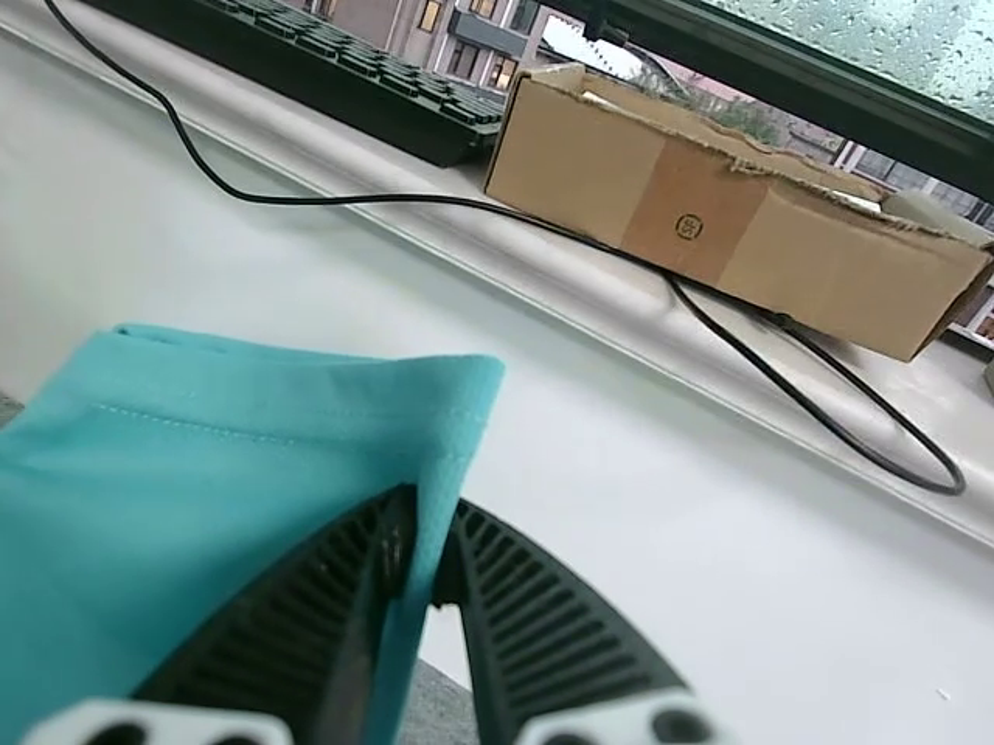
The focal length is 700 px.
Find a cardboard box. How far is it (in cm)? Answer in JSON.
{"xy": [715, 204], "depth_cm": 27.7}
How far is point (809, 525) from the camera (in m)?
0.310
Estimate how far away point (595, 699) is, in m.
0.081
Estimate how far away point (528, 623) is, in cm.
9.4
